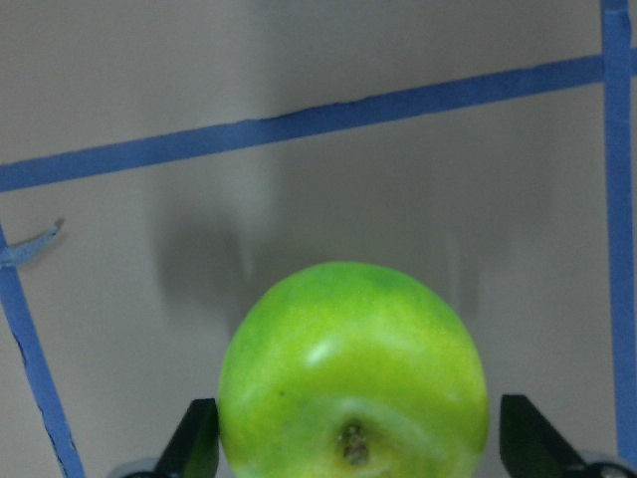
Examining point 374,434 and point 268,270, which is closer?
point 374,434

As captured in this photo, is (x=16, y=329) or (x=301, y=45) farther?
(x=16, y=329)

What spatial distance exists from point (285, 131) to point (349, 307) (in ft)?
0.237

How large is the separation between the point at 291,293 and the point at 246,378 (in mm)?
28

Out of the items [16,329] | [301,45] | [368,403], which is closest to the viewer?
[368,403]

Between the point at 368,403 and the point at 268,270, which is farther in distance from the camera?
the point at 268,270

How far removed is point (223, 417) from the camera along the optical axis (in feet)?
0.460

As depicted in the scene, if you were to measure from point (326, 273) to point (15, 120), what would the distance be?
125 millimetres

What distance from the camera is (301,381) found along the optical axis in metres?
0.127

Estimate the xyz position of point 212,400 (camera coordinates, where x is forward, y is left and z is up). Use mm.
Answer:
(142, 33, -49)

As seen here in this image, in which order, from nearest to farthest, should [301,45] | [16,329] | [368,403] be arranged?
[368,403]
[301,45]
[16,329]

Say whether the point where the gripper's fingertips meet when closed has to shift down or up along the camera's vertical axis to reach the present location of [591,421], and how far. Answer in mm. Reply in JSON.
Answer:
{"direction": "down", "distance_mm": 20}

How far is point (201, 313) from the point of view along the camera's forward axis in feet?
0.599

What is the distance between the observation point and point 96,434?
19.3 centimetres

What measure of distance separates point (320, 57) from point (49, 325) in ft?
0.481

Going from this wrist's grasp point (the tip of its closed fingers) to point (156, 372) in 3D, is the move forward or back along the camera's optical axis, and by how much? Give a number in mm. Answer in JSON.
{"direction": "forward", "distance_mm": 27}

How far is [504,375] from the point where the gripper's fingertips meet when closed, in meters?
0.071

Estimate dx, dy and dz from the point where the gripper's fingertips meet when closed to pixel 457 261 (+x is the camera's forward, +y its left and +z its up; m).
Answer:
(0.020, -0.041, 0.049)

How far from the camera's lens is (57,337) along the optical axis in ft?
0.601

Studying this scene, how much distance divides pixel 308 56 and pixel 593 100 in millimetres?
105

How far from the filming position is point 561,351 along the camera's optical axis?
19.0 cm

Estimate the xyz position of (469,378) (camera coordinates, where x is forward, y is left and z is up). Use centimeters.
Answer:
(13.5, -4.3, -4.0)

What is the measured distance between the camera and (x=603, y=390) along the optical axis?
0.194m

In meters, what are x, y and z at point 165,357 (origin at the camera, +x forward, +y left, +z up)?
(0.186, 0.063, -0.047)

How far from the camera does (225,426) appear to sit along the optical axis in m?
0.139

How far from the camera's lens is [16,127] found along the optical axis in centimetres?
16.5

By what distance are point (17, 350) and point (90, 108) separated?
0.101 metres
